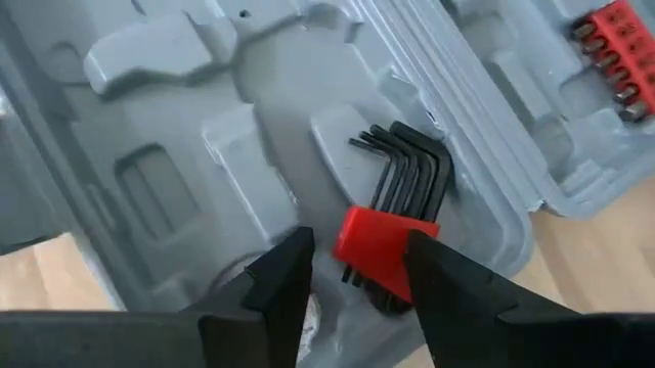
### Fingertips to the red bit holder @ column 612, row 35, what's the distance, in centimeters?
13.8 centimeters, roughly.

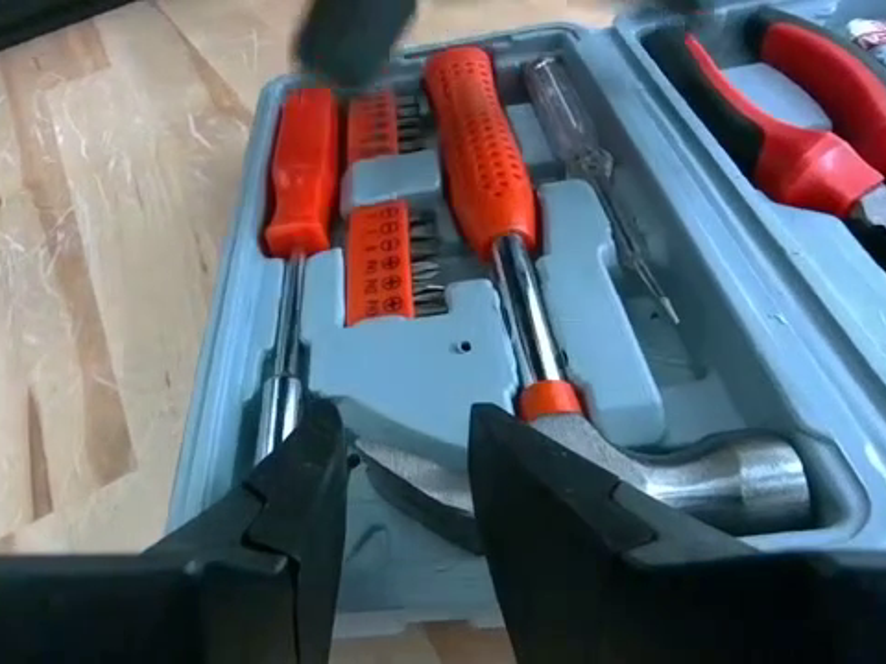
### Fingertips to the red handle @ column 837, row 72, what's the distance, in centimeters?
13.9 centimeters, roughly.

